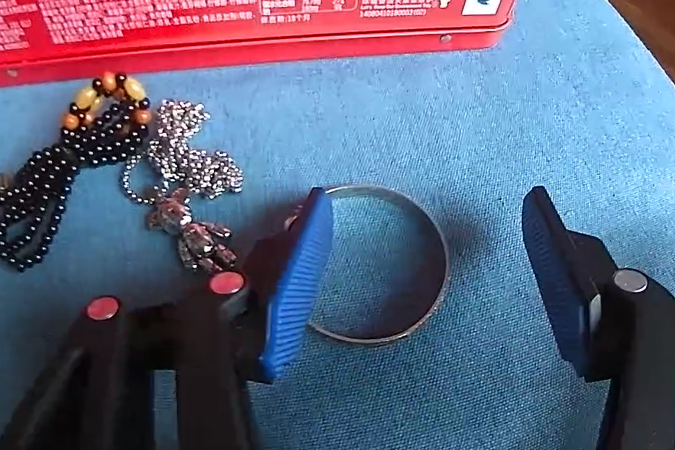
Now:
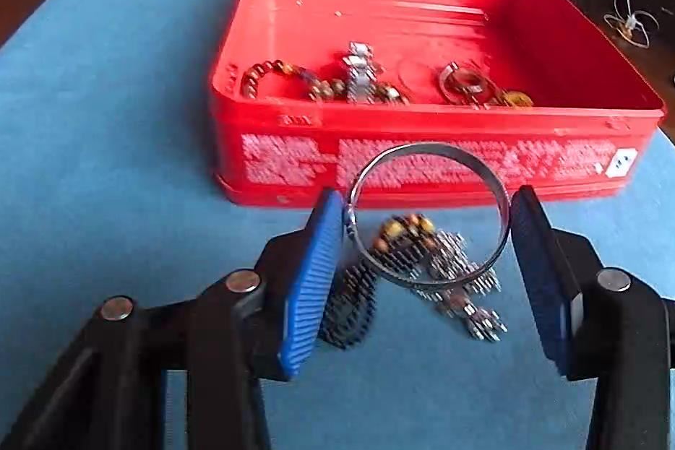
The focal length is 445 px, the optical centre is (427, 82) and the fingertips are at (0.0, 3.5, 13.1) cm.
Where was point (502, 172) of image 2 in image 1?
[263, 4]
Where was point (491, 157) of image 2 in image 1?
out of view
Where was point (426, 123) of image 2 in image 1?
out of view
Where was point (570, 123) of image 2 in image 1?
out of view
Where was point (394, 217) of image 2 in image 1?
[93, 81]
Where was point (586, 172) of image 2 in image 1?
[421, 5]
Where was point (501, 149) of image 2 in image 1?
out of view
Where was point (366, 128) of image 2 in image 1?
out of view
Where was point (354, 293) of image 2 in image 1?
[37, 193]
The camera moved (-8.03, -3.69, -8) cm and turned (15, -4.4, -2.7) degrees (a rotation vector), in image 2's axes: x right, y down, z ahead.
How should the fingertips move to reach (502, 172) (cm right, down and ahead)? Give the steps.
Match in image 1: (263, 4)
Lens distortion: small
With the camera's turn undone = (263, 4) rotated by (-15, 4.4, 2.7) degrees = (304, 115)
Parallax in x = 304 − 502 = -198 px
Pixels from centre = 304 − 427 = -123 px
Depth = (focal length × move right − pixels from centre × move ahead) ÷ parallax = (445 × (-8.03) − (-123) × (-8)) ÷ (-198) = (-3573.35 − 984) ÷ (-198) = -4557.35 ÷ (-198) = 23.0 cm
Right of the camera ≈ 4.0 cm
Down from the camera ≈ 4.8 cm
From the fingertips = (right, down, depth) − fingertips = (4.0, 4.8, 23.0) − (0.0, 3.5, 13.1) = (4.0, 1.3, 9.9) cm
Between the fingers? no
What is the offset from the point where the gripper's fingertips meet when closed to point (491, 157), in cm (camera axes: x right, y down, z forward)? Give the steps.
Match in image 1: out of view, so can't triangulate
Depth by eye ≈ 21.6 cm
Right of the camera = (x − centre x) × depth ÷ focal length = (491 − 427) × 21.6 ÷ 445 = 3.1 cm
Down from the camera = (y − centre y) × depth ÷ focal length = (157 − 82) × 21.6 ÷ 445 = 3.6 cm
From the fingertips = (right, down, depth) − fingertips = (3.1, 3.6, 21.6) − (0.0, 3.5, 13.1) = (3.1, 0.1, 8.5) cm
Between the fingers? no
